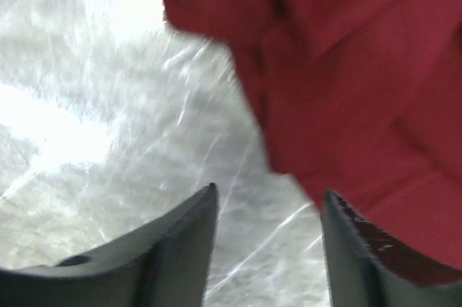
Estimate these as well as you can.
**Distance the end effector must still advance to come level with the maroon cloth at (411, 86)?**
9.1 cm

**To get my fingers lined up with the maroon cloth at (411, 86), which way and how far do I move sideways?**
8.2 cm right

